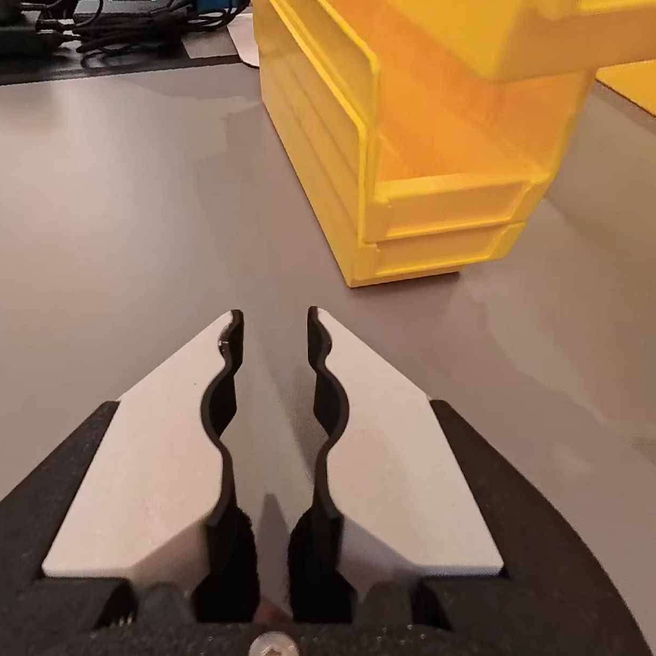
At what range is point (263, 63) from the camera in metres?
0.37

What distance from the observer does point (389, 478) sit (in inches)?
3.02

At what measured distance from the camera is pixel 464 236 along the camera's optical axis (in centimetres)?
24.7

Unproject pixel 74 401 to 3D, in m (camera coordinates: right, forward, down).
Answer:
(-0.130, 0.205, 0.038)

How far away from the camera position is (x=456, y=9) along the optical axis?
0.555 ft

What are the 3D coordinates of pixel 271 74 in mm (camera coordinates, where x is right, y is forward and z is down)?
(-47, 353, -196)

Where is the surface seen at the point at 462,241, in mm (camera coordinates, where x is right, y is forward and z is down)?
(71, 251, -46)

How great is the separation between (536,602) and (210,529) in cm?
4.8

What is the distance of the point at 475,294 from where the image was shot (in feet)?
0.95

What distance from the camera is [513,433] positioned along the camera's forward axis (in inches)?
8.83

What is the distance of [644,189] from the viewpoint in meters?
0.39

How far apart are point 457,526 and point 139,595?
5.0cm

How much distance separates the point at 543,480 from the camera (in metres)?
0.21

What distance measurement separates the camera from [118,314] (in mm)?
246

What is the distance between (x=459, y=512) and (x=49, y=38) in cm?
60.6
